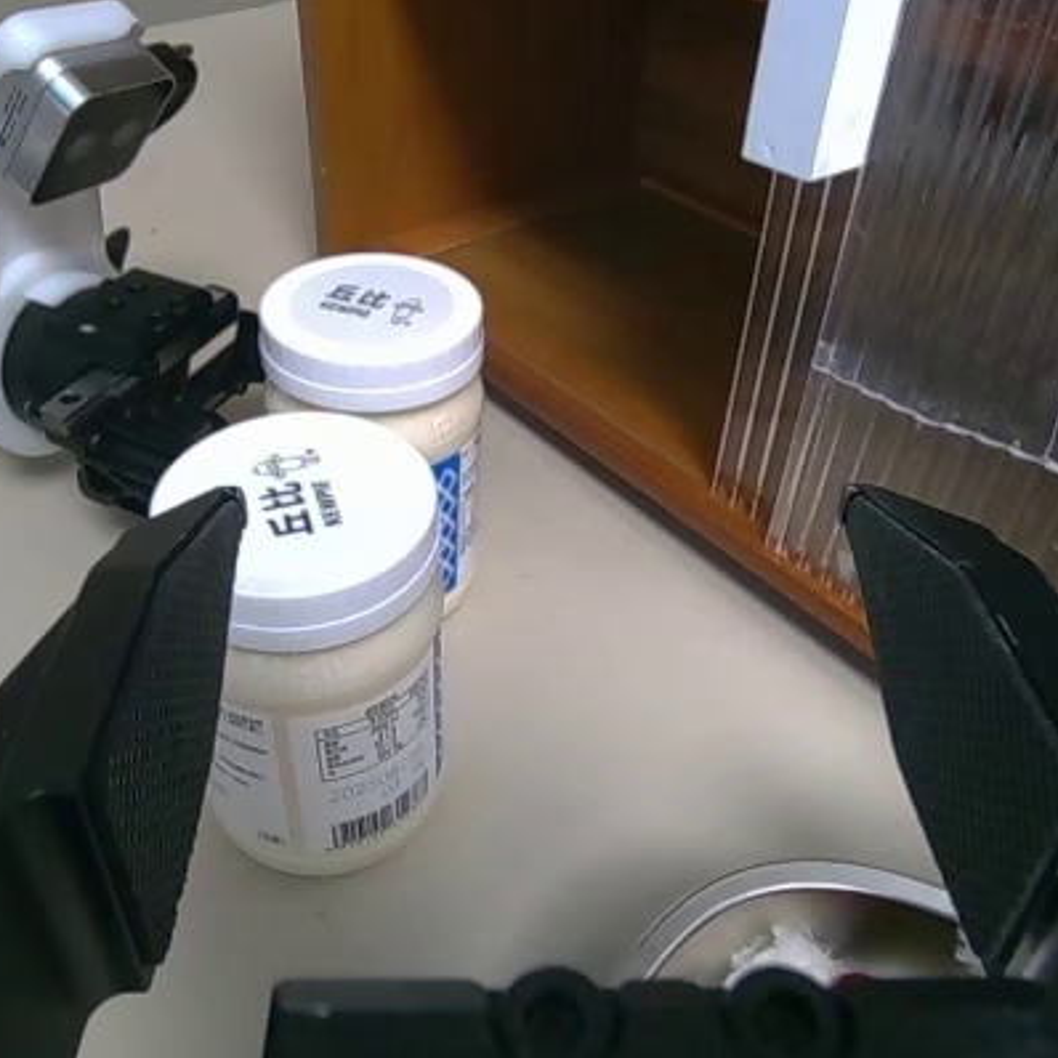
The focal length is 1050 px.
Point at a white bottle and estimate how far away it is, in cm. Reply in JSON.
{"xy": [330, 750], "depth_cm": 21.2}
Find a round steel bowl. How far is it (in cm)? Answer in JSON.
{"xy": [886, 923], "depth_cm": 19.9}
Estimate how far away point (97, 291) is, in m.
0.302
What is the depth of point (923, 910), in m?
0.197
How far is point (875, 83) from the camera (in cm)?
21.8
